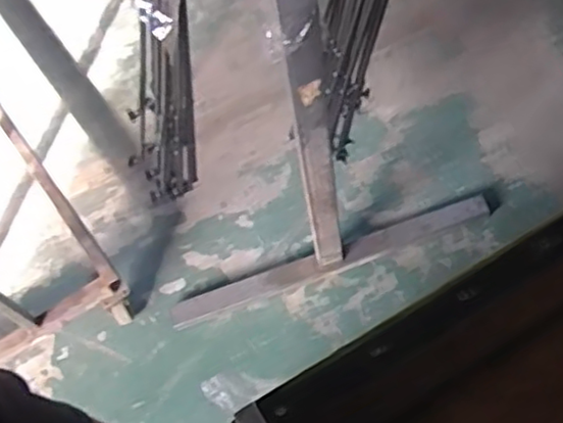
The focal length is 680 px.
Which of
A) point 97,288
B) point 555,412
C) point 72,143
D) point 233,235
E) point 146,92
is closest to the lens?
point 555,412

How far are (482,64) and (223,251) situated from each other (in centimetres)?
86.6

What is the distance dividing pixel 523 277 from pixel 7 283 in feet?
4.20

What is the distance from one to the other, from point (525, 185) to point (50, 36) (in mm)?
1331

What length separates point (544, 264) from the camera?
29.26 inches

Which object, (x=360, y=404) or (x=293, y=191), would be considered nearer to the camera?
(x=360, y=404)

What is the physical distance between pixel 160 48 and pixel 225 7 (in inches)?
38.48

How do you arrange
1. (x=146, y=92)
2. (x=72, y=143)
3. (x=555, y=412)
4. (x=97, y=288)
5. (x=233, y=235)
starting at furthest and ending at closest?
(x=72, y=143)
(x=233, y=235)
(x=97, y=288)
(x=146, y=92)
(x=555, y=412)

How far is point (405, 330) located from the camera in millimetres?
729

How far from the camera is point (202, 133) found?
6.022 feet

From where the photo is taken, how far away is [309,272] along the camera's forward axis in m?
1.57

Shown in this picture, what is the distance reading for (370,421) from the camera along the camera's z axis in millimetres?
693

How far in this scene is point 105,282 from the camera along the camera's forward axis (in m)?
1.50

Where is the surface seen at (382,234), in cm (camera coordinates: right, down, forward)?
(24.5, 5.6, 160.1)

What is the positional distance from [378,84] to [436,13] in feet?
0.92

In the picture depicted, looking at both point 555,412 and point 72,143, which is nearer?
point 555,412

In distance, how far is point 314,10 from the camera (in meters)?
0.87

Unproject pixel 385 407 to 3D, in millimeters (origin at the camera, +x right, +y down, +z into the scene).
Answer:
(110, 208, 696)

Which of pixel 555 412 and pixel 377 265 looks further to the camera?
pixel 377 265

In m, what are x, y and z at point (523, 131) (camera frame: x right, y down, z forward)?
(0.615, -0.203, 1.671)

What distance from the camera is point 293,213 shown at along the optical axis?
5.434 ft

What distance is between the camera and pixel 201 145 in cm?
180.1

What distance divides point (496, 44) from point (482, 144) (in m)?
0.35
